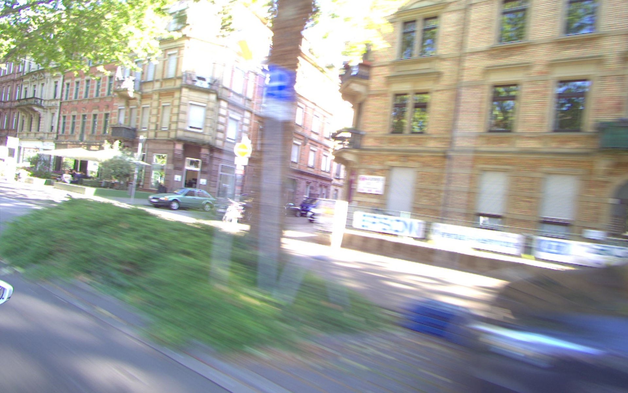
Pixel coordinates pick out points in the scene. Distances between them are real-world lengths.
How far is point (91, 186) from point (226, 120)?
10555mm

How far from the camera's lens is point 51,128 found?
3735 cm

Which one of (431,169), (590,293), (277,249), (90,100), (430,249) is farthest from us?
(90,100)

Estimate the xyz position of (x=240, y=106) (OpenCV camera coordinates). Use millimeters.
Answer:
(-862, -1088, 3706)

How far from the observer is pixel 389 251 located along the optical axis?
9.56m

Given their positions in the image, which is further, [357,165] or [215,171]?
[215,171]

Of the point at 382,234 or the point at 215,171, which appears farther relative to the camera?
the point at 215,171

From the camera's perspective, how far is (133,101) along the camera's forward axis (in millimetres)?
28245

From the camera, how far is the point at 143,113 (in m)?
27.7

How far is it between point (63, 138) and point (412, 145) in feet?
124

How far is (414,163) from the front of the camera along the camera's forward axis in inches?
613

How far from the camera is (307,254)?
27.5 ft

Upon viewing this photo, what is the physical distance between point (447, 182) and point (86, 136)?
34851 millimetres

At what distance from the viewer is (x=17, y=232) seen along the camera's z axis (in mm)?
5895

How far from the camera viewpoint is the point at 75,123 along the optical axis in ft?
112

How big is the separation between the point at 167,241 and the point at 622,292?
501 cm

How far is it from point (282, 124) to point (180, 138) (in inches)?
865

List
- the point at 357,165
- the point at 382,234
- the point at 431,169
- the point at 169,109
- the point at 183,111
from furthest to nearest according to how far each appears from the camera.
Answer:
the point at 169,109
the point at 183,111
the point at 357,165
the point at 431,169
the point at 382,234

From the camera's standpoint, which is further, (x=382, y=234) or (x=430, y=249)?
(x=382, y=234)

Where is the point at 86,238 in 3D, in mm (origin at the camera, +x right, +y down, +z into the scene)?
(-3498, 495, 4932)

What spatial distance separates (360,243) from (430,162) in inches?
283

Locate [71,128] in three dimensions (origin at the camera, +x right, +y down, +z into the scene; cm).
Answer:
(-2623, -796, 3468)

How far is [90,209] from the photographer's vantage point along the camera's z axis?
21.5 feet
